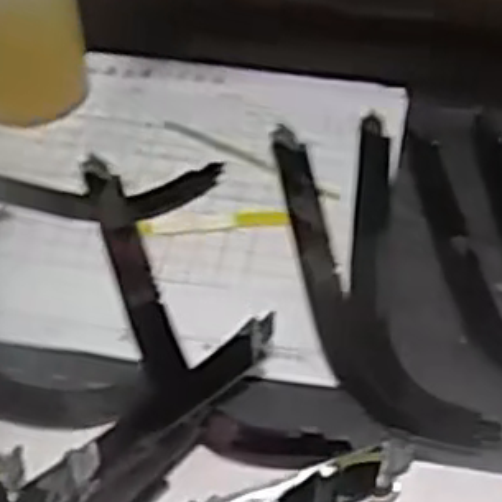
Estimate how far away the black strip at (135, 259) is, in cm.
46.5
